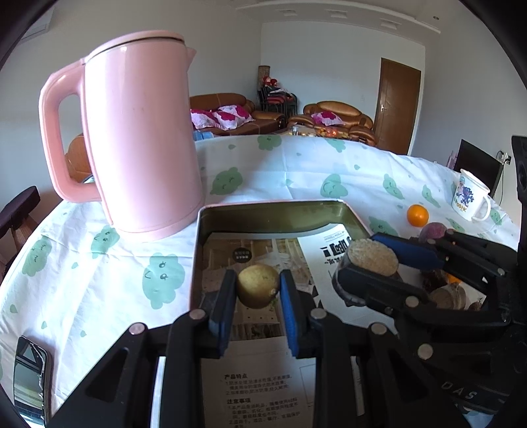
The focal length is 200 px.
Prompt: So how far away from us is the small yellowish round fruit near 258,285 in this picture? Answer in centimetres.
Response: 10.4 centimetres

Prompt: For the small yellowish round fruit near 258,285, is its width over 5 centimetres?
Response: no

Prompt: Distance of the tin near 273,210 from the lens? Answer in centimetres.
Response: 20.0 centimetres

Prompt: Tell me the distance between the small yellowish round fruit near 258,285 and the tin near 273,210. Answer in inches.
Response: 4.3 inches

